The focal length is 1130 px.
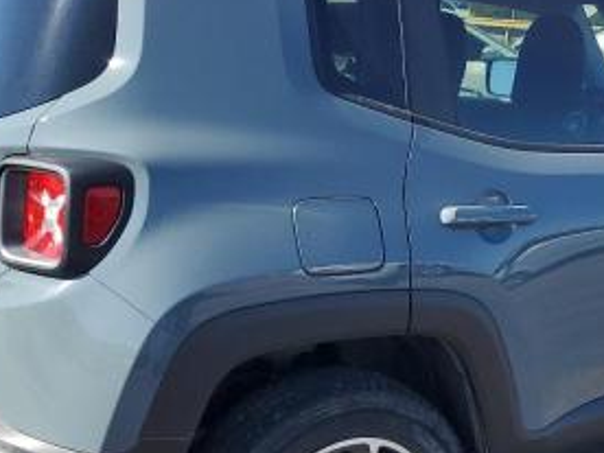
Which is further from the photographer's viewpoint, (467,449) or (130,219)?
(467,449)

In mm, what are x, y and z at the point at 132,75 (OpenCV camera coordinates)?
(-367, -330, 2590)

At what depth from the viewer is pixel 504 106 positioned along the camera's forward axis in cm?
305

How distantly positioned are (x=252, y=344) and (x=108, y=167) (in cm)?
49

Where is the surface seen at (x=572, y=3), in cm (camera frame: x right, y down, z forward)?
(78, -65, 325)

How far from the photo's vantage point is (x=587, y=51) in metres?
3.27

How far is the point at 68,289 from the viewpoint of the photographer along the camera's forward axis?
8.22 ft

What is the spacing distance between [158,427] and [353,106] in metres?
0.89

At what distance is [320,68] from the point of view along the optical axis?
109 inches

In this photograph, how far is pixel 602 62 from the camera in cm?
328

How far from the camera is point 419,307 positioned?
2.73 metres

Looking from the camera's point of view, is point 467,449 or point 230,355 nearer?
point 230,355

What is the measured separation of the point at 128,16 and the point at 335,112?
1.69 feet

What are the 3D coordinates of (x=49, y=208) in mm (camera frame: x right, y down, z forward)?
(-539, -35, 2550)

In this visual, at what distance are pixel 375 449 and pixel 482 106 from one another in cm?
94

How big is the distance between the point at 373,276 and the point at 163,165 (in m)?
0.55

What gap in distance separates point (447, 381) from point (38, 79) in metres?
1.25

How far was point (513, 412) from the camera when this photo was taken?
296 centimetres

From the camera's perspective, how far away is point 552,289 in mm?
2946

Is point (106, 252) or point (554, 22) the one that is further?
point (554, 22)

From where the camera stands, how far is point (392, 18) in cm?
290
